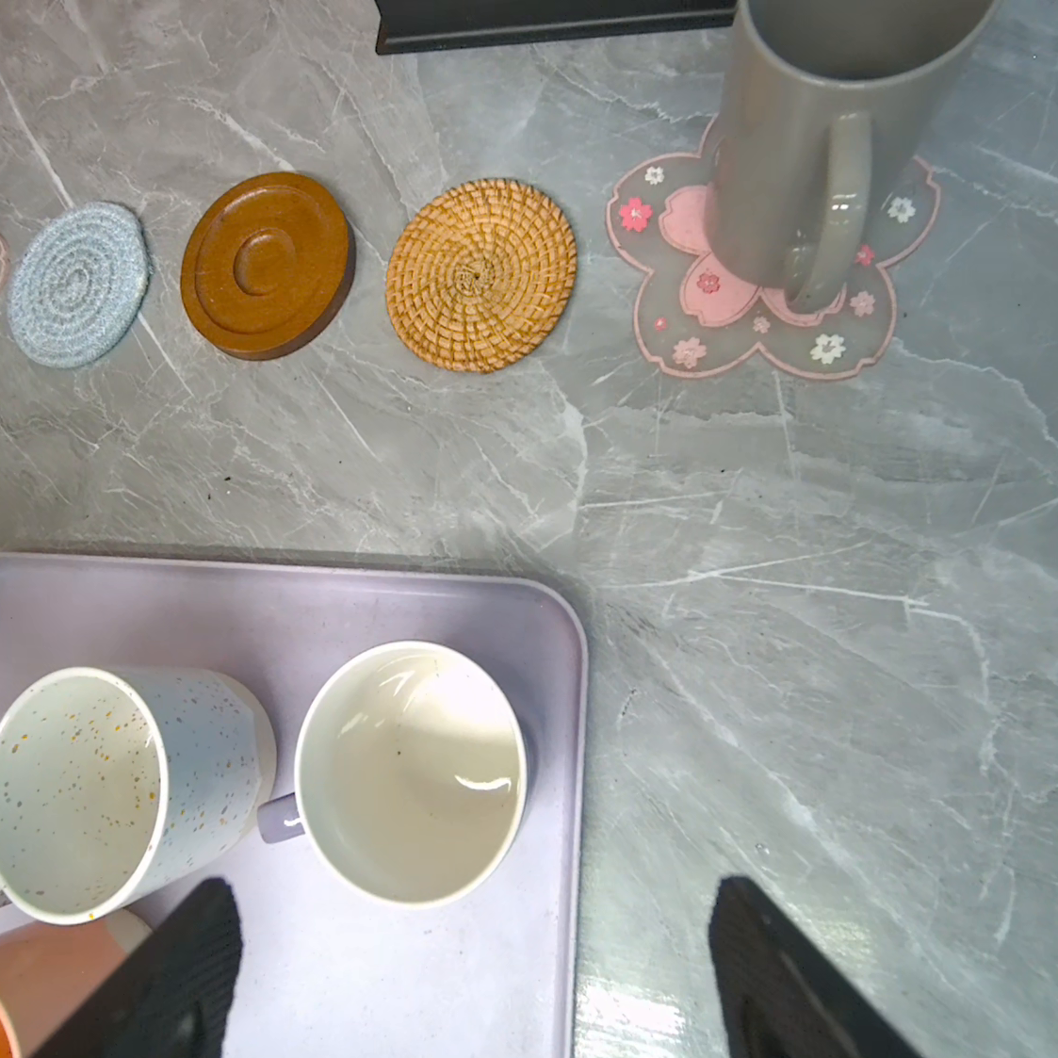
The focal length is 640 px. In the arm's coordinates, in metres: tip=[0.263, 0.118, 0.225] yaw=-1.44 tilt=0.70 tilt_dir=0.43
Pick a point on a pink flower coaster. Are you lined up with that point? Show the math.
Pink flower coaster: at (705, 319)
Spot straight below the gripper: (575, 756)
Gap right in the picture ≈ 0.072 m
Gap up in the picture ≈ 0.197 m
Picture right, in the arm's axes = (cos(yaw), sin(yaw)) = (cos(-1.44), sin(-1.44)) = (0.130, -0.991)
Picture up, in the arm's axes = (-sin(yaw), cos(yaw)) = (0.991, 0.130)
Move = gap right * picture right + gap up * picture up = 0.072 * (0.130, -0.991) + 0.197 * (0.991, 0.130) = (0.205, -0.046) m
Goal = tip + move = (0.263, 0.118) + (0.205, -0.046) = (0.468, 0.072) m
Length of the move = sqrt(0.205^2 + (-0.046)^2) = 0.210 m
Lined up (within 0.02 m)? 0.210 >= 0.02, so no
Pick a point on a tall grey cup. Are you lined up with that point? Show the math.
Tall grey cup: at (855, 91)
Spot straight below the gripper: (575, 756)
Gap right in the picture ≈ 0.107 m
Gap up in the picture ≈ 0.206 m
Picture right, in the arm's axes = (cos(yaw), sin(yaw)) = (cos(-1.44), sin(-1.44)) = (0.130, -0.991)
Picture up, in the arm's axes = (-sin(yaw), cos(yaw)) = (0.991, 0.130)
Move = gap right * picture right + gap up * picture up = 0.107 * (0.130, -0.991) + 0.206 * (0.991, 0.130) = (0.218, -0.079) m
Goal = tip + move = (0.263, 0.118) + (0.218, -0.079) = (0.481, 0.039) m
Length of the move = sqrt(0.218^2 + (-0.079)^2) = 0.232 m
Lined up (within 0.02 m)? 0.232 >= 0.02, so no
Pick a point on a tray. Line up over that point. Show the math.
Tray: at (397, 1015)
Spot straight below the gripper: (575, 756)
Gap right in the picture ≈ -0.087 m
Gap up in the picture ≈ -0.110 m
Picture right, in the arm's axes = (cos(yaw), sin(yaw)) = (cos(-1.44), sin(-1.44)) = (0.130, -0.991)
Picture up, in the arm's axes = (-sin(yaw), cos(yaw)) = (0.991, 0.130)
Move = gap right * picture right + gap up * picture up = -0.087 * (0.130, -0.991) + (-0.110) * (0.991, 0.130) = (-0.120, 0.072) m
Goal = tip + move = (0.263, 0.118) + (-0.120, 0.072) = (0.143, 0.190) m
Length of the move = sqrt((-0.120)^2 + 0.072^2) = 0.140 m
Lined up to begin with (within 0.02 m)? 0.140 >= 0.02, so no
